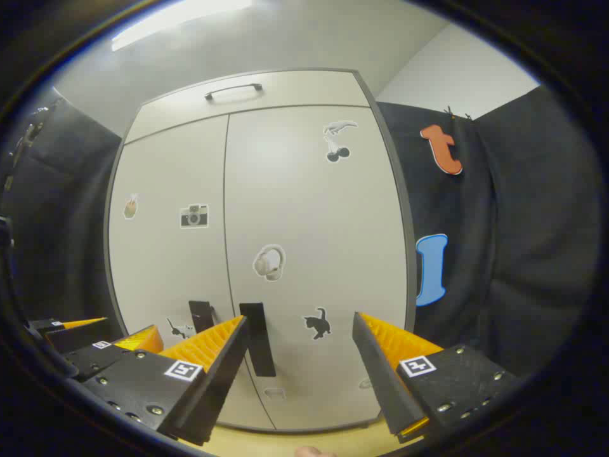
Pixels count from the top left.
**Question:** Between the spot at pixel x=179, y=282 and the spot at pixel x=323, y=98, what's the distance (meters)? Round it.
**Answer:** The real-world distance between the spot at pixel x=179, y=282 and the spot at pixel x=323, y=98 is approximately 0.39 m.

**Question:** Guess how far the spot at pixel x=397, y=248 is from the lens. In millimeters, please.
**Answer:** In this image, the depth of the spot at pixel x=397, y=248 is roughly 244 mm.

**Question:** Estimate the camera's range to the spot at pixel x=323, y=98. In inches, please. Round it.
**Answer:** The estimated depth of the spot at pixel x=323, y=98 from the camera is 11 in.

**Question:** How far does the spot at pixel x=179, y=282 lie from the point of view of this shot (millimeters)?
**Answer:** The spot at pixel x=179, y=282 appears at a camera distance of 232 mm.

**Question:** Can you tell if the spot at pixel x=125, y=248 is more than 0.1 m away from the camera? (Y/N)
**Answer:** Y

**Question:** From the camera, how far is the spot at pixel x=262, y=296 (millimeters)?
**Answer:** From the lens, the spot at pixel x=262, y=296 is about 235 mm away.

